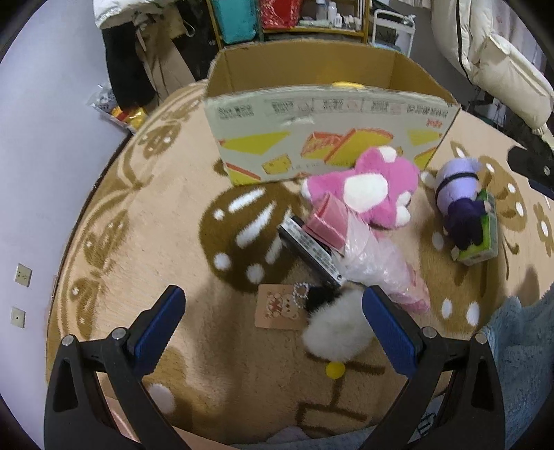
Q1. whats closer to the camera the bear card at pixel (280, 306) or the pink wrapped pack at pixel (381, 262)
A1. pink wrapped pack

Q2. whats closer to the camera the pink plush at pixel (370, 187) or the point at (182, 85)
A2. pink plush at pixel (370, 187)

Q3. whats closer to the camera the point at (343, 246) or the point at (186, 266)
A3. point at (343, 246)

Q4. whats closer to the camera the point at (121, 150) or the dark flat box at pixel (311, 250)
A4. dark flat box at pixel (311, 250)

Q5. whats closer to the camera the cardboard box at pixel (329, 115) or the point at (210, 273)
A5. cardboard box at pixel (329, 115)

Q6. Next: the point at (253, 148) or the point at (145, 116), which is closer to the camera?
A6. point at (253, 148)

